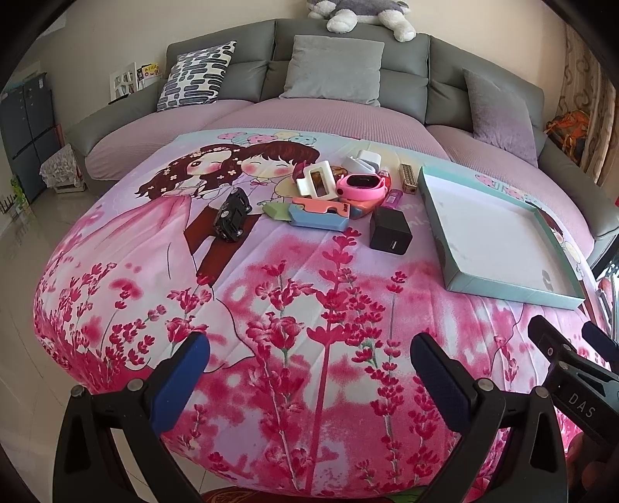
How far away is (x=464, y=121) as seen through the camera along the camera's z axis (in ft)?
2.464

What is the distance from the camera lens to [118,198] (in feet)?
1.002

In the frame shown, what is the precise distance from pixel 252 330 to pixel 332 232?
142 mm

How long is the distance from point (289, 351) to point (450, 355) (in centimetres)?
13.5

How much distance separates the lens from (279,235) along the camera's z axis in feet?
0.851

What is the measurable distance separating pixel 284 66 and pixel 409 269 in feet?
3.805

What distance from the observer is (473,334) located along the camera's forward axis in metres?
0.178

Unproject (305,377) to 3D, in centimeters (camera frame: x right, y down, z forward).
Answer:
(-0.2, 7.9, 15.7)

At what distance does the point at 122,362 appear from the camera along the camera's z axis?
0.145 meters

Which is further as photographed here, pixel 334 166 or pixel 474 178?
pixel 474 178

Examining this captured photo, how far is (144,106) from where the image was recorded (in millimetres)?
899

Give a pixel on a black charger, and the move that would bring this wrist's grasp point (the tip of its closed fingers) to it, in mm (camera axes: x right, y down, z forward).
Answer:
[390,231], offset (85, -71, 105)

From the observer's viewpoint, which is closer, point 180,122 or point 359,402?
point 359,402

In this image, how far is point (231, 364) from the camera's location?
0.527ft

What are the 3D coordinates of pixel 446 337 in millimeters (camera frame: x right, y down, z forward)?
(122, 63, 177)

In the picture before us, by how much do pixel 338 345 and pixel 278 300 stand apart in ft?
0.211

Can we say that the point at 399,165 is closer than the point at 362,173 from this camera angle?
No

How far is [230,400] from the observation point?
0.143 meters
